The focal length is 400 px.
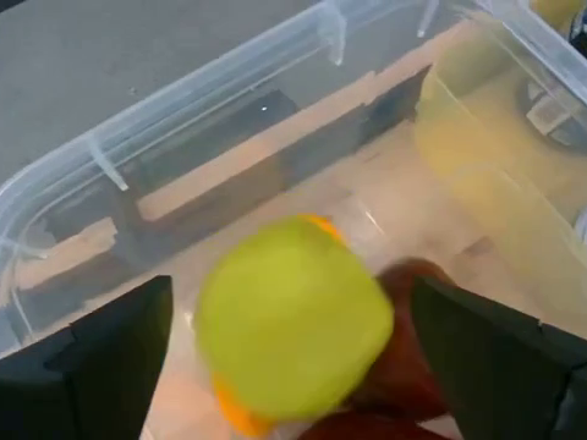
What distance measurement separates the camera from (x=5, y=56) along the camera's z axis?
51.44 inches

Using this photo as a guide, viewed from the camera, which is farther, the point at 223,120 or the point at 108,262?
the point at 108,262

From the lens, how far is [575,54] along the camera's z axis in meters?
0.125

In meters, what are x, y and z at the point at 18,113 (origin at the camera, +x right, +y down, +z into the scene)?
(-0.917, -0.358, 1.241)

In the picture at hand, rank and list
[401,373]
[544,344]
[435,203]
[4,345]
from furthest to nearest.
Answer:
1. [435,203]
2. [401,373]
3. [4,345]
4. [544,344]

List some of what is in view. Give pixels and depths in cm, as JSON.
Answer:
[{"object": "yellow-green round fruit", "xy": [289, 320], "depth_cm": 19.2}]

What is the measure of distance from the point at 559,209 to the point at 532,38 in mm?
185

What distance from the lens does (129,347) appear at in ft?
0.243

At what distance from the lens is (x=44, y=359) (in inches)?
2.27

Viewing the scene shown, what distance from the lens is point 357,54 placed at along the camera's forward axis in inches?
5.69

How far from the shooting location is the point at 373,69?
0.154 metres

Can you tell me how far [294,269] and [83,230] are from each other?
101 millimetres

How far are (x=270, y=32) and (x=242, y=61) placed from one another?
0.045 feet

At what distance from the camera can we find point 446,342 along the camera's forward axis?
0.300 feet

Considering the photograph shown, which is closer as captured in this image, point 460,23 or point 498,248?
point 460,23

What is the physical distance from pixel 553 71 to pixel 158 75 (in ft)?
4.497

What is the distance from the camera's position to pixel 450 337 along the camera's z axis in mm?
90

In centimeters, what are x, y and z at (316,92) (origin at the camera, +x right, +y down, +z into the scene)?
(0.8, -5.0, 15.6)
